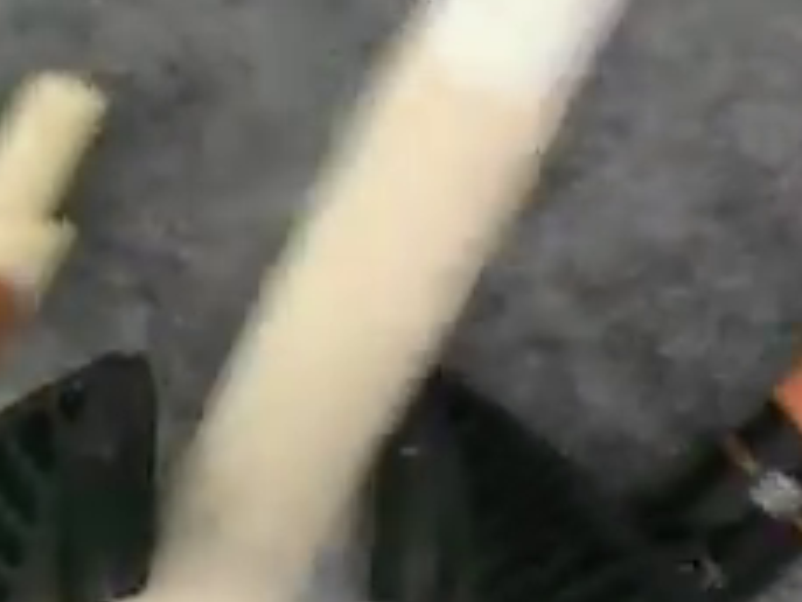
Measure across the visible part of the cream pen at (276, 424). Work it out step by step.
Real span ~ 1.3 cm
Edge pixels: (212, 394), (368, 467)
Span in pixels = sqrt((368 - 212)**2 + (467 - 394)**2) = 172 px
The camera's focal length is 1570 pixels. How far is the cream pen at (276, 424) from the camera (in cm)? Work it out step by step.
Distance from the camera = focal length * real span / span in pixels = 1570 * 1.3 / 172 = 11.9 cm
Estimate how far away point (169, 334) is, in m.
0.12
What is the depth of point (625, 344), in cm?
11.7
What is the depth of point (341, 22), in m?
0.12
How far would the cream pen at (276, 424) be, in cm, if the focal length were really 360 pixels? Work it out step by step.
Distance from the camera = focal length * real span / span in pixels = 360 * 1.3 / 172 = 2.7 cm
